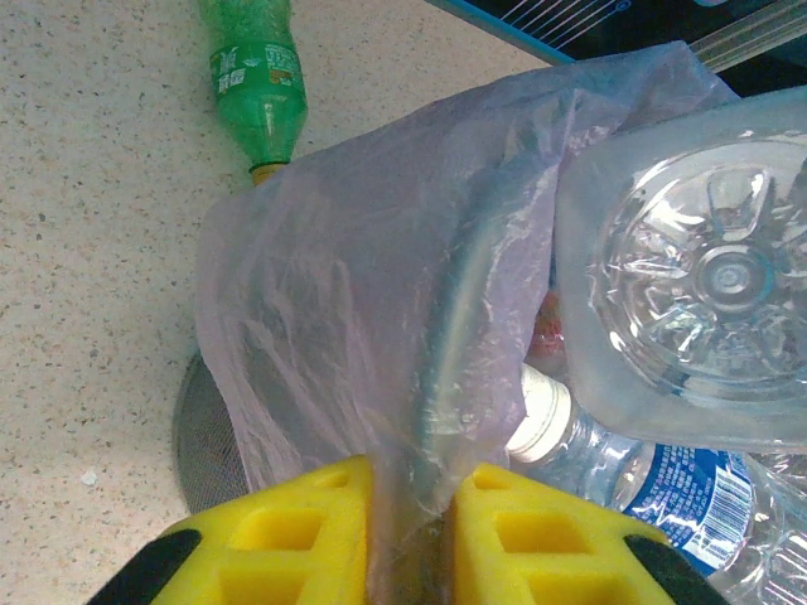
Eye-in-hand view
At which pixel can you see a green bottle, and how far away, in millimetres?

(259, 76), 313 millimeters

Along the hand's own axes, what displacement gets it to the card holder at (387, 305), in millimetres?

Not in this picture.

